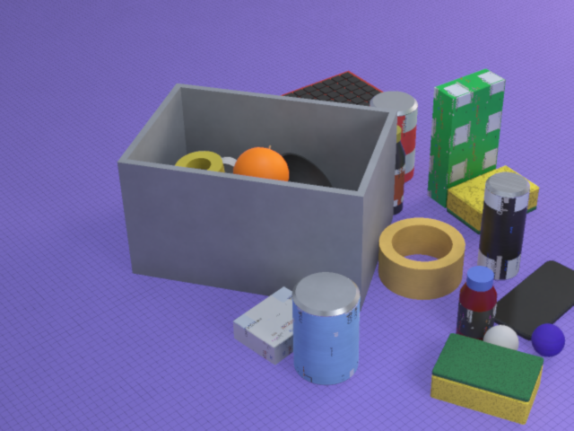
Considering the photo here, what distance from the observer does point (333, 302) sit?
113.6cm

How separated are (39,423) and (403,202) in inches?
22.86

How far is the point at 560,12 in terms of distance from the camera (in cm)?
196.0

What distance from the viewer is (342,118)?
136.6 cm

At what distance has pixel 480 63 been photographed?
180.4 cm

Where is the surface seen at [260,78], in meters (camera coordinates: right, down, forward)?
(-0.044, -0.230, 1.778)

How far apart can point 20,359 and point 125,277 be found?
182 millimetres

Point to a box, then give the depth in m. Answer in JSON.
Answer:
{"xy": [465, 131], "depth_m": 1.403}

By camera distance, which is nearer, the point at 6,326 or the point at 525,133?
the point at 6,326

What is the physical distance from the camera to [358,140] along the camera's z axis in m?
1.378

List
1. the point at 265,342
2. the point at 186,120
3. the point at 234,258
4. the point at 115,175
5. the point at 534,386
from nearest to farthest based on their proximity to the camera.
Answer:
the point at 534,386, the point at 265,342, the point at 234,258, the point at 186,120, the point at 115,175

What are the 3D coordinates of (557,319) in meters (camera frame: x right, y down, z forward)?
(0.323, 0.124, 1.264)

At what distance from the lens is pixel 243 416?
1154mm

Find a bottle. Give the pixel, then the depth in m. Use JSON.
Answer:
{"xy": [476, 303], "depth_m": 1.196}

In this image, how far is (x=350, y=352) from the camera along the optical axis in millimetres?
1168

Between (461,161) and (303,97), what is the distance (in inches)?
13.86

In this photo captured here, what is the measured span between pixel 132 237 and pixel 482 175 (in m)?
0.489

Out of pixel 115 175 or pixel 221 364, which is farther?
pixel 115 175

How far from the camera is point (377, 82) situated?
175.9 centimetres
